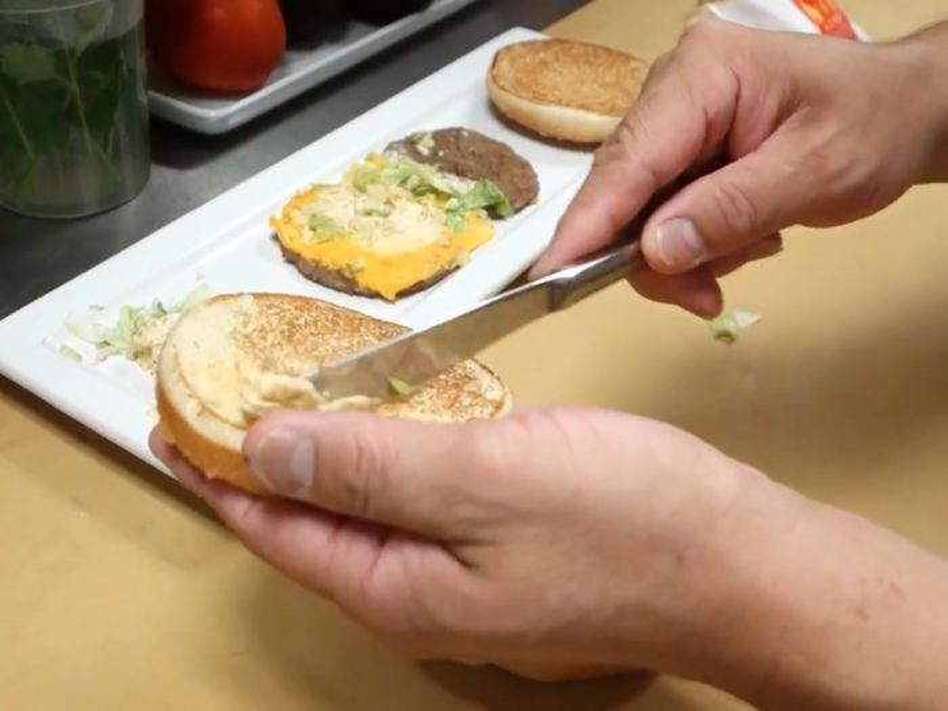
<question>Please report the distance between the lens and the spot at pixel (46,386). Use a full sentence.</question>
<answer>From where the picture was taken, the spot at pixel (46,386) is about 63.7 cm away.</answer>
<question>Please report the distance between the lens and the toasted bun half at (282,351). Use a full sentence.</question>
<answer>From where the picture was taken, the toasted bun half at (282,351) is about 60.0 cm away.</answer>
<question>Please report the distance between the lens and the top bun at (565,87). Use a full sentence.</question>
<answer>From where the picture was taken, the top bun at (565,87) is about 83.9 cm away.</answer>
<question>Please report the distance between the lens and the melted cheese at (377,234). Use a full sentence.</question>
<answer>From where the picture was taken, the melted cheese at (377,234) is about 73.2 cm away.</answer>
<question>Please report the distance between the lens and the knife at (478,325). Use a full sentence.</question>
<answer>From where the picture was taken, the knife at (478,325) is about 55.0 cm away.</answer>
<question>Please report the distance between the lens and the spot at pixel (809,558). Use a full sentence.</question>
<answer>From where the picture was taken, the spot at pixel (809,558) is about 49.3 cm away.</answer>
